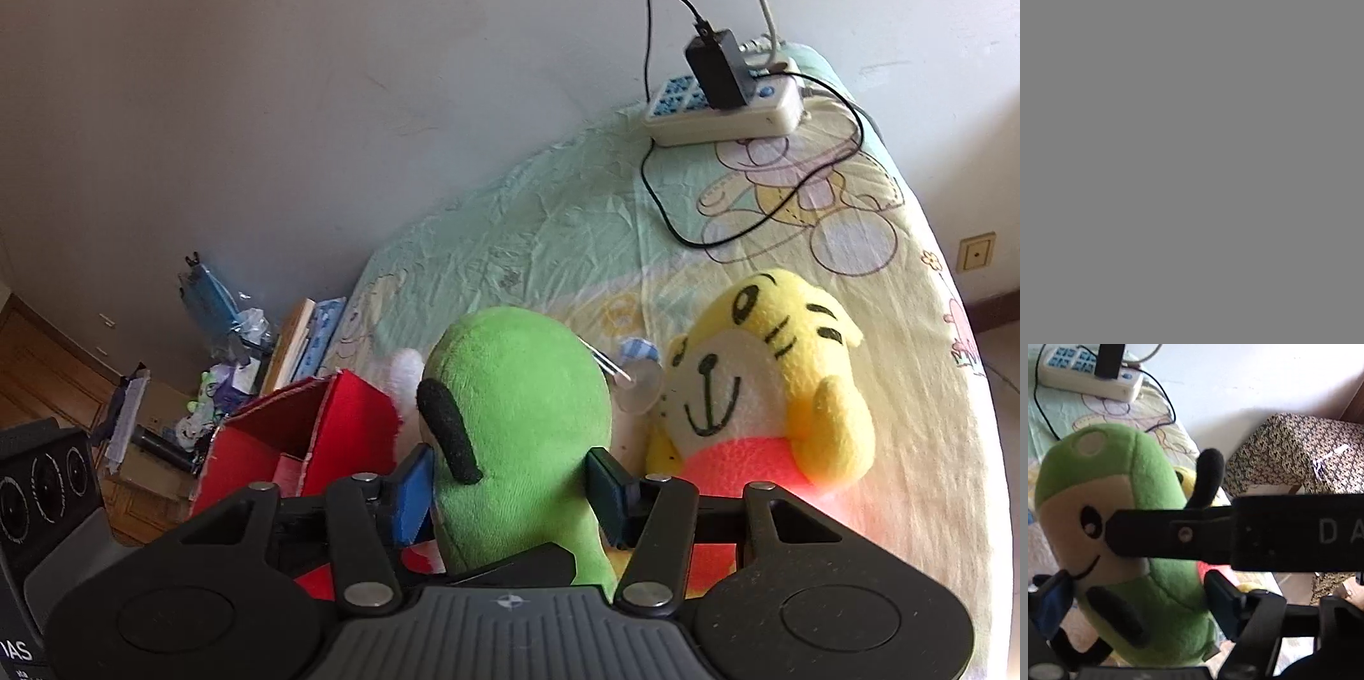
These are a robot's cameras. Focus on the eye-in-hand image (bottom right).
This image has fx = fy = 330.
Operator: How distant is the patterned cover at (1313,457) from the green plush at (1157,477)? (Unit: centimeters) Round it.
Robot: I'd say 78 cm.
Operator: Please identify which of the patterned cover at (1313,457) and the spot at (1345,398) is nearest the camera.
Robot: The patterned cover at (1313,457) is closer to the camera.
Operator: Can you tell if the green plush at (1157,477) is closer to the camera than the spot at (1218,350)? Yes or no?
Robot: yes
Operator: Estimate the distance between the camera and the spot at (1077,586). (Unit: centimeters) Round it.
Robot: About 12 cm from the camera.
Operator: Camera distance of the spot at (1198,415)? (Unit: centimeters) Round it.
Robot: Depth: 85 cm.
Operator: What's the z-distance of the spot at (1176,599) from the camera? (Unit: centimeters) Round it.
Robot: Somewhere near 12 cm.
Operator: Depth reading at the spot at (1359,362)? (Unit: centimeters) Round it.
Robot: Close to 97 cm.
